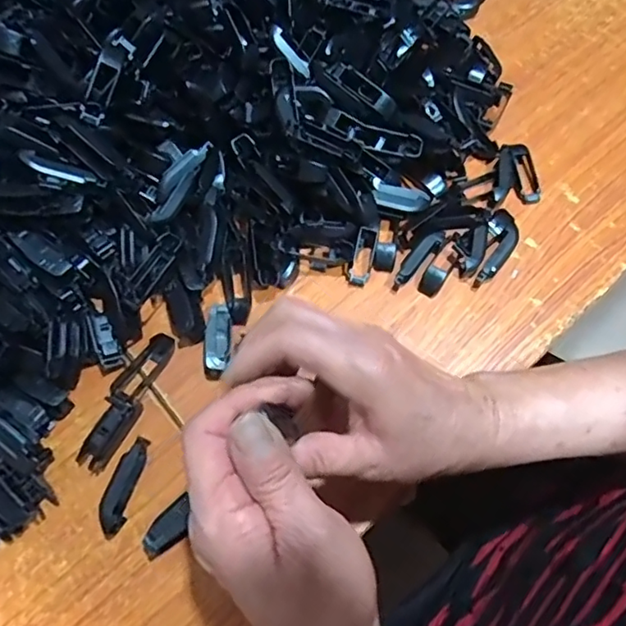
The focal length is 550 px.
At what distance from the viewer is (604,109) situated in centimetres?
44.7

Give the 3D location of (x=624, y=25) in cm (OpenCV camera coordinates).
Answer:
(28.7, -26.4, 48.0)

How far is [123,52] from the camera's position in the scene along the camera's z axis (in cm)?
38.0

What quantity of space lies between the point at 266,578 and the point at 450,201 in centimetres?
29.9

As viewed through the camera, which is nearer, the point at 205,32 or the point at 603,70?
the point at 205,32

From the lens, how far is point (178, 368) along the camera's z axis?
1.282 ft

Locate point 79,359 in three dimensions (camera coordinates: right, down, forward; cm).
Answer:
(-15.6, 3.1, 38.2)

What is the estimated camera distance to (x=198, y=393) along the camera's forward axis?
38.4cm

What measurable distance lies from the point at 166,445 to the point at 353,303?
0.519 ft

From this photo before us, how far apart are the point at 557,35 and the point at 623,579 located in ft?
1.49

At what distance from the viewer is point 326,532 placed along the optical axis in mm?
234

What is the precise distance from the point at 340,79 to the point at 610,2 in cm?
30.1

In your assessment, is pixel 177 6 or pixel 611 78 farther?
pixel 611 78

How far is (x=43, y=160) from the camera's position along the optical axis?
0.37 m

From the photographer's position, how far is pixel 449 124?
0.42m

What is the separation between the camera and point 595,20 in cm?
49.0

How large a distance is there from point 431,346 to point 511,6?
357 mm

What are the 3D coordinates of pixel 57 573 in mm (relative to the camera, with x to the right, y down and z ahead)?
(-151, 154, 347)

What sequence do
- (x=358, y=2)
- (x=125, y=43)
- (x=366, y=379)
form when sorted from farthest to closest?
(x=358, y=2), (x=125, y=43), (x=366, y=379)

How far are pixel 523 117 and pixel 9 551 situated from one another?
0.48 metres

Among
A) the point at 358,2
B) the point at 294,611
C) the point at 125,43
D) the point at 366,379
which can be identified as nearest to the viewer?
the point at 294,611

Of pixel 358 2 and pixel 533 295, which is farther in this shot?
pixel 358 2

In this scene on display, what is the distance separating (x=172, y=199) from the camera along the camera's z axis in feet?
1.27
